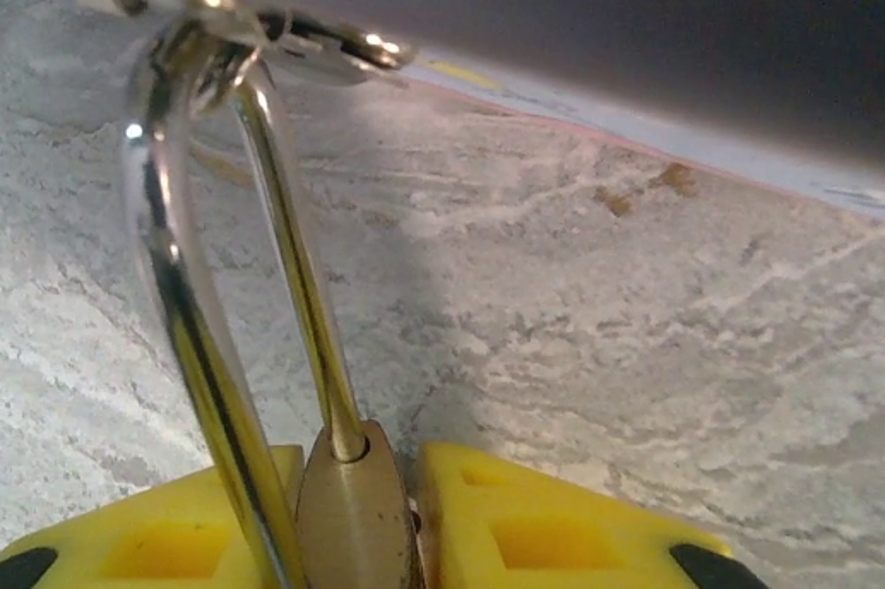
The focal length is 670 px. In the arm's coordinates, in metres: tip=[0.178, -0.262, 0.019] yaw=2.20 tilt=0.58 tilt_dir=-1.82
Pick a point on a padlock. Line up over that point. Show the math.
Padlock: at (353, 543)
Going straight down, the gripper lands at: (358, 479)
Error right in the image: about 0.007 m
Error up in the image: about -0.001 m
Image right, in the arm's axes = (cos(yaw), sin(yaw)) = (cos(2.20), sin(2.20)) = (-0.589, 0.808)
Image up, in the arm's axes = (-sin(yaw), cos(yaw)) = (-0.808, -0.589)
Move = error right * image right + error up * image up = 0.007 * (-0.589, 0.808) + (-0.001) * (-0.808, -0.589) = (-0.003, 0.006) m
New position = tip + move = (0.178, -0.262) + (-0.003, 0.006) = (0.175, -0.256) m
Length of the move = sqrt((-0.003)^2 + 0.006^2) = 0.007 m
Lined up before the move (within 0.02 m)? 0.007 < 0.02, so yes
